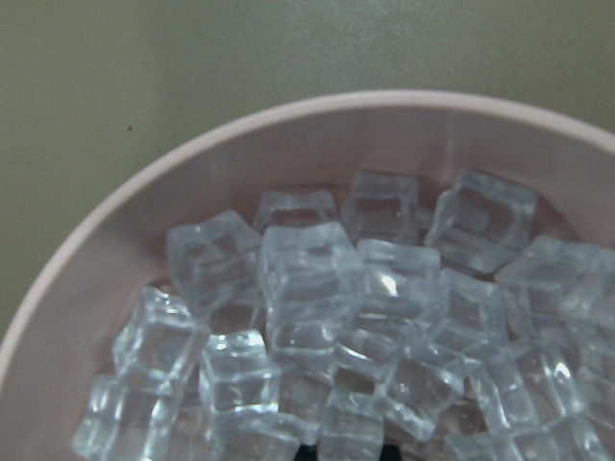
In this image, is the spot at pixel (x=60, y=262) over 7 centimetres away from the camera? yes
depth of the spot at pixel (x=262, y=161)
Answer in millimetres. The camera is 113 millimetres from the spot at pixel (x=262, y=161).
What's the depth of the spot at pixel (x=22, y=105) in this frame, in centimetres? Maybe 21.7 centimetres.
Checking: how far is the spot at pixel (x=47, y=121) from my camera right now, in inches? The depth is 8.5 inches.
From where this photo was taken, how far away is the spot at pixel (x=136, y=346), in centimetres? About 13.5 centimetres.
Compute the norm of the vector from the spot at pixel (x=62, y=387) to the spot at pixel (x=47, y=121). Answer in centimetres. About 14.4 centimetres.
